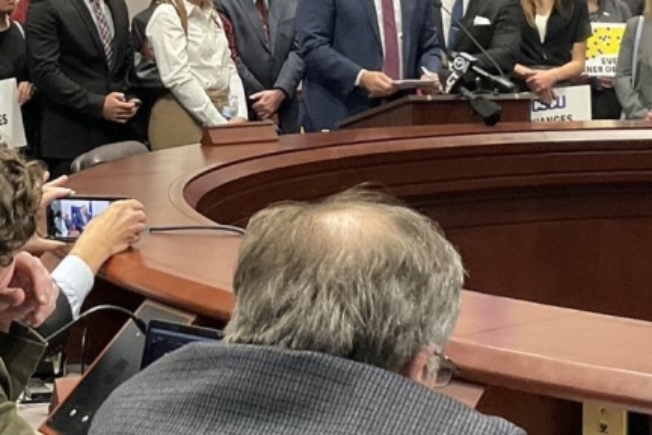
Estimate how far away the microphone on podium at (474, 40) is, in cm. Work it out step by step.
Endpoints: (474, 0), (474, 89)
True span ≈ 32.3 cm
Span in pixels = 89 − 0 = 89 px
Focal length ≈ 1220 px
Distance = focal length × true span / span in pixels = 1220 × 32.3 / 89 = 442.8 cm
